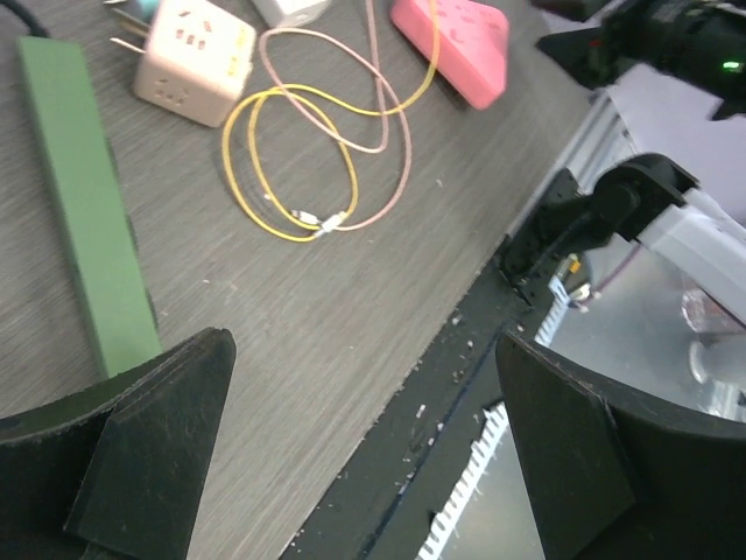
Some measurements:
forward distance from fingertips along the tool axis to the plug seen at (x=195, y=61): 19.3 centimeters
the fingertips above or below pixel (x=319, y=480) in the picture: above
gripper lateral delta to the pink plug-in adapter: right 10.2 centimeters
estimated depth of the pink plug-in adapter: 44.3 centimeters
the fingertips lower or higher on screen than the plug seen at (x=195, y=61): lower
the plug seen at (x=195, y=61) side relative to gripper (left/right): left
